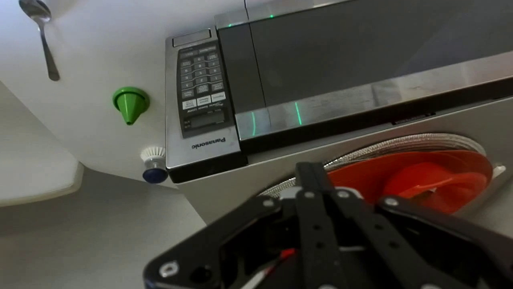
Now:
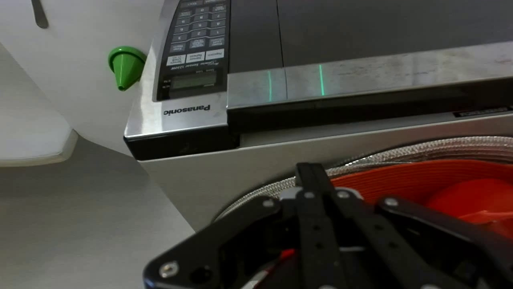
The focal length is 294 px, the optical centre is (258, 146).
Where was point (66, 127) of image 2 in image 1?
[72, 161]
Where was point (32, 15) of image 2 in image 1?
[46, 71]
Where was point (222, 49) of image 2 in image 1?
[223, 92]
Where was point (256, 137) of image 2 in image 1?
[260, 155]
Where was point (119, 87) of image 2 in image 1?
[127, 123]
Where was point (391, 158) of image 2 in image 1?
[355, 158]
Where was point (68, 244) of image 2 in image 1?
[84, 268]
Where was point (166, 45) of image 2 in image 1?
[178, 92]
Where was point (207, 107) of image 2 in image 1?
[223, 139]
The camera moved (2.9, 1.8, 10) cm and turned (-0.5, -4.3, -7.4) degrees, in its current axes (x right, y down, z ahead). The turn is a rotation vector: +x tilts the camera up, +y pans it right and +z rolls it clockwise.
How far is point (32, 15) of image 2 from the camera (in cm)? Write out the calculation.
Same point in image 1: (46, 71)
Lens distortion: small
Corrected for the turn = (46, 71) rotated by (0.5, 4.3, 7.4) degrees = (88, 48)
Shift in x = 88 - 32 = 56 px
Pixels from centre = 88 - 258 = -170 px
Depth = (focal length * move right - pixels from centre * move ahead) / shift = (294 * 2.9 - (-170) * 10) / 56 = (852.6 - (-1700)) / 56 = 2552.6 / 56 = 45.6 cm
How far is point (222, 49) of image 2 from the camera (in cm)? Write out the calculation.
Same point in image 1: (223, 92)
Lens distortion: small
Corrected for the turn = (223, 92) rotated by (0.5, 4.3, 7.4) degrees = (252, 87)
Shift in y = 87 - 49 = 38 px
Pixels from centre = 87 - 146 = -59 px
Depth = (focal length * move down - pixels from centre * move ahead) / shift = (294 * 1.8 - (-59) * 10) / 38 = (529.2 - (-590)) / 38 = 1119.2 / 38 = 29.5 cm
